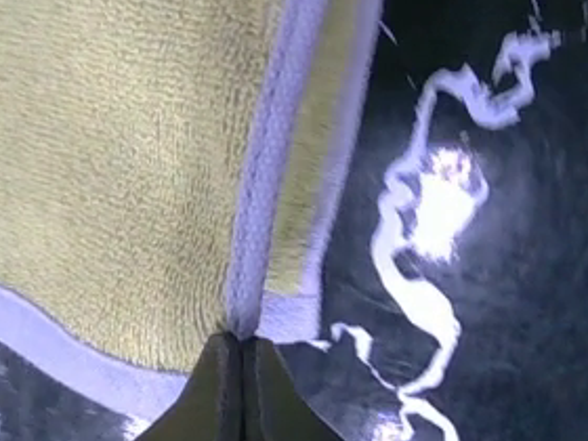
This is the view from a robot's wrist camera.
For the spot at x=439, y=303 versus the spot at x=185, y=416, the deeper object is the spot at x=439, y=303.
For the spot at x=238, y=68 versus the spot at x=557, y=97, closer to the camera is the spot at x=238, y=68.
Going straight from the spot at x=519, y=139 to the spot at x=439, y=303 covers 0.047 metres.
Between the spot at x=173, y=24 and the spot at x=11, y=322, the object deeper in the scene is the spot at x=11, y=322.
